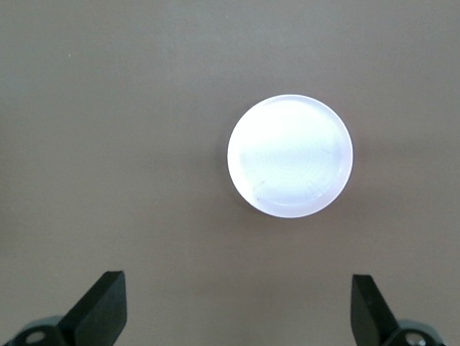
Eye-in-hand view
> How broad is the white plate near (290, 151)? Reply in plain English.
My estimate is 7.3 inches.
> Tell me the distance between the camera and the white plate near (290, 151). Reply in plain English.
The white plate near (290, 151) sits about 23.0 inches away.
